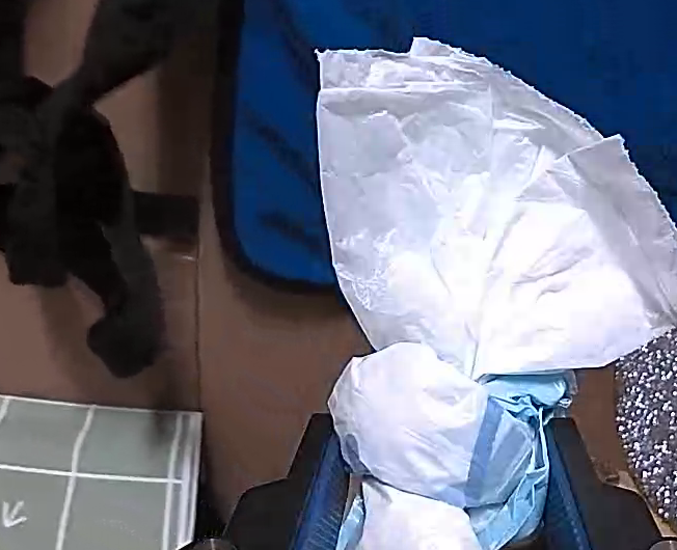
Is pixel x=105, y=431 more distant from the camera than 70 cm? No
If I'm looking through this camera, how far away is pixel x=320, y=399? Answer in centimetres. Roughly 32.2 cm from the viewpoint.
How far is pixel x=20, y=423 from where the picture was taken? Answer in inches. The depth is 11.5 in.
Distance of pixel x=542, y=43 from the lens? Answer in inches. Roughly 8.8 in.
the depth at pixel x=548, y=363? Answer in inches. I'd estimate 4.4 in.
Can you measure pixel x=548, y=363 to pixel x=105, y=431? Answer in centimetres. About 25.0 cm, straight-line.
